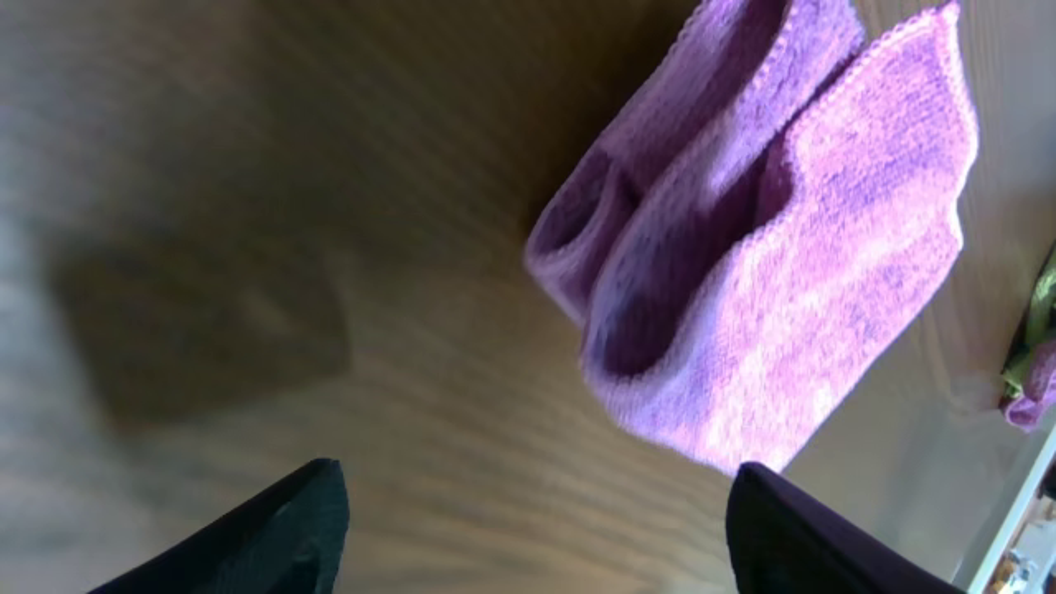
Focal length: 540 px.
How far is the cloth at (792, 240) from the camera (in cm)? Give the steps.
True span ≈ 11.7 cm
Opposite edges: (640, 436), (956, 30)
Span in the image = sqrt((956 - 640)^2 + (436 - 30)^2) = 514 px
Depth = focal length * true span / span in the image = 540 * 11.7 / 514 = 12.3 cm
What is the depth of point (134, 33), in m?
0.08
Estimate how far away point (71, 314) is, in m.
0.09
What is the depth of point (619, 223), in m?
0.12
